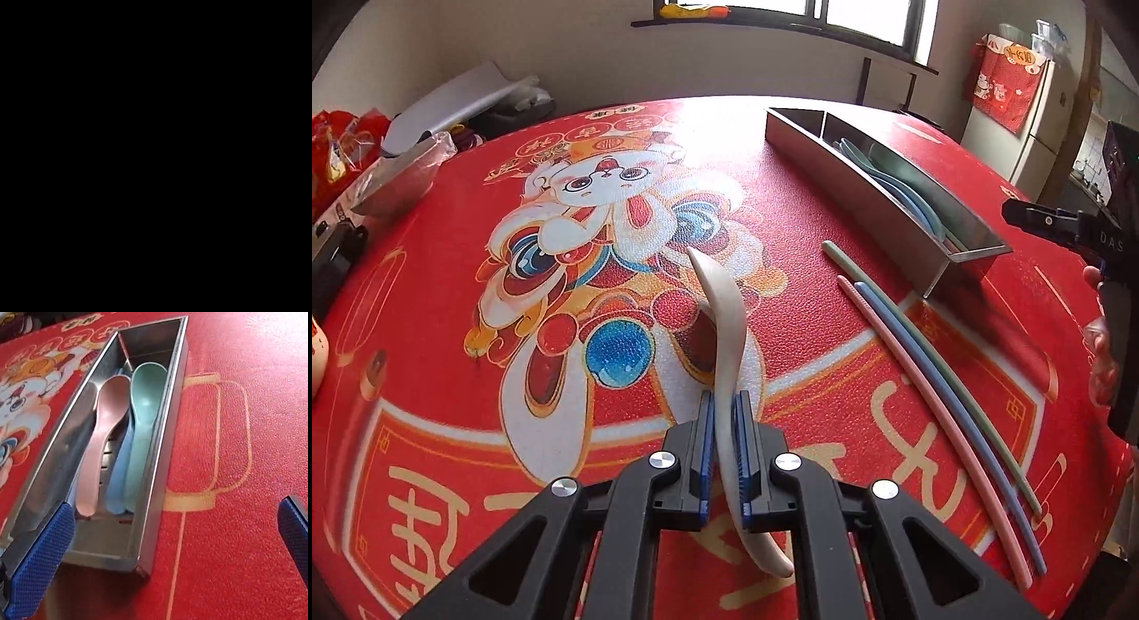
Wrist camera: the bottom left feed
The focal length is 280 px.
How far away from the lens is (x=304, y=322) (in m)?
0.295

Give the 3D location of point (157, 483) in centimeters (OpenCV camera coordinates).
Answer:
(0.2, 1.1, 17.0)

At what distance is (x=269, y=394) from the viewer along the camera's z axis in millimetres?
229

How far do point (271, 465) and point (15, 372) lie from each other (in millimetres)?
459

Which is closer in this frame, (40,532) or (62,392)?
(40,532)

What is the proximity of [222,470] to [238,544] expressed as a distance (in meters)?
0.058

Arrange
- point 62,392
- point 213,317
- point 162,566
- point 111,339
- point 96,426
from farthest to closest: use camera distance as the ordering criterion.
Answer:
point 213,317 → point 62,392 → point 111,339 → point 96,426 → point 162,566

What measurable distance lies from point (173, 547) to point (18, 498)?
10.8 centimetres

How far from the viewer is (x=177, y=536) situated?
0.172 m

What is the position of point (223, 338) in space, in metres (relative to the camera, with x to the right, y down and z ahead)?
(0.084, -0.155, 0.314)

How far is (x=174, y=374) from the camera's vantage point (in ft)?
0.712

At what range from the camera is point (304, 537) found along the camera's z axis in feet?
0.281

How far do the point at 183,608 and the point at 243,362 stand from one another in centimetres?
23.9

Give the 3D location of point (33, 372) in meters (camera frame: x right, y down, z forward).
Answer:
(-0.204, -0.149, 0.419)

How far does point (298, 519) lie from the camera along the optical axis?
9.1 centimetres

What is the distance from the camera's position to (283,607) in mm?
124

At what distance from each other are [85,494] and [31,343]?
50.4 cm

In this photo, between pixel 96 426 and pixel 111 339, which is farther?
pixel 111 339

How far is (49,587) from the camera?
17.1cm

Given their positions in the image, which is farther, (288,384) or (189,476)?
(288,384)

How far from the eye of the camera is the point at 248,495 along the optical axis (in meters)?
0.175

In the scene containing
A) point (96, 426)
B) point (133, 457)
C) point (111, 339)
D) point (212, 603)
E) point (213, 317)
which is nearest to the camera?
point (212, 603)

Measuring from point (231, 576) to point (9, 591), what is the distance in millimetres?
117
